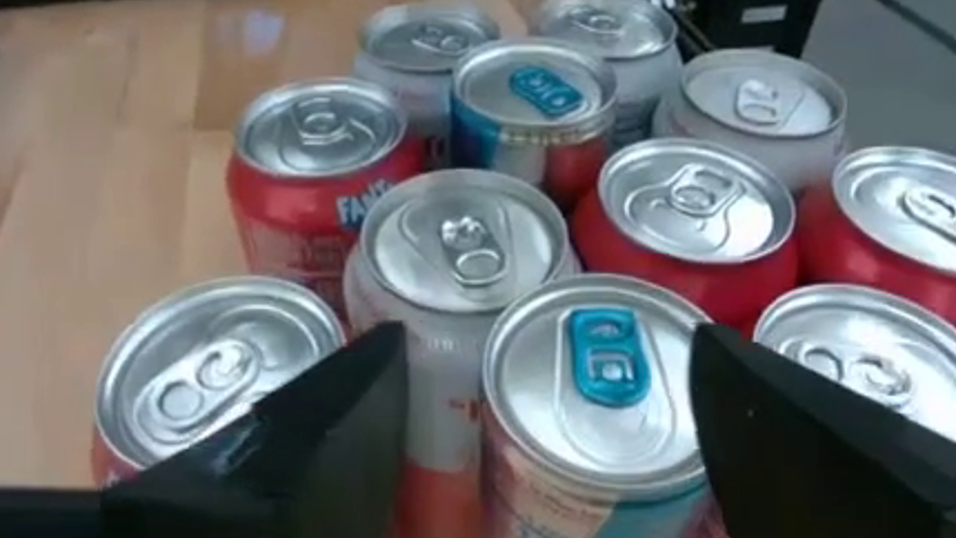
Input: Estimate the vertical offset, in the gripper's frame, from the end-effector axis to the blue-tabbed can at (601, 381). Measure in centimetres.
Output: down 2.1 cm
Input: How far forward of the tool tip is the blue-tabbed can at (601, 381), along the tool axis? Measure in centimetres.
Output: 2.8 cm
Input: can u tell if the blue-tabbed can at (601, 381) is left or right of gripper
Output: right
